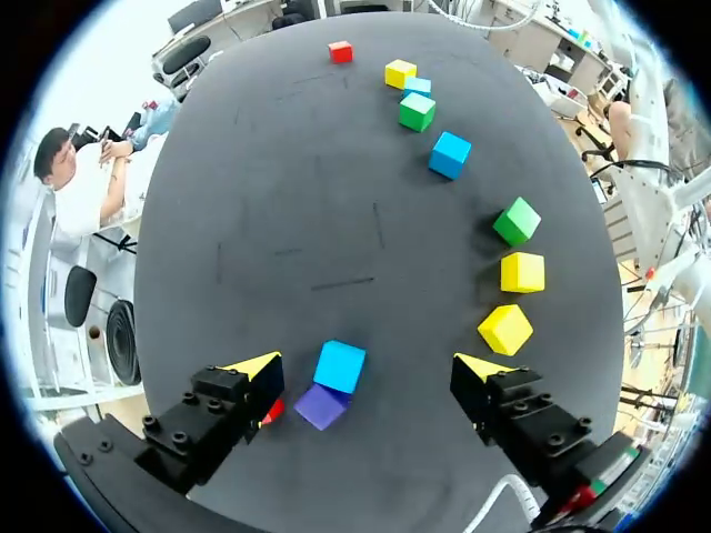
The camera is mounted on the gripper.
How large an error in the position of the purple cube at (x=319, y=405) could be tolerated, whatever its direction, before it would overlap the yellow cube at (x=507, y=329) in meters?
0.12

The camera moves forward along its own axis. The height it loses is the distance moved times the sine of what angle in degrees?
77

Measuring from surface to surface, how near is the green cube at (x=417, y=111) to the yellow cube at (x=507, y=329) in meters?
0.19

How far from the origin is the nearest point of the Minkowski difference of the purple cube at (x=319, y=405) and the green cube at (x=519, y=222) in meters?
0.19

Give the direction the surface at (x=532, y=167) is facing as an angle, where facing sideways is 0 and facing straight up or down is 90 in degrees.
90

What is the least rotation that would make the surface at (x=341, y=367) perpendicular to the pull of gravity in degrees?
5

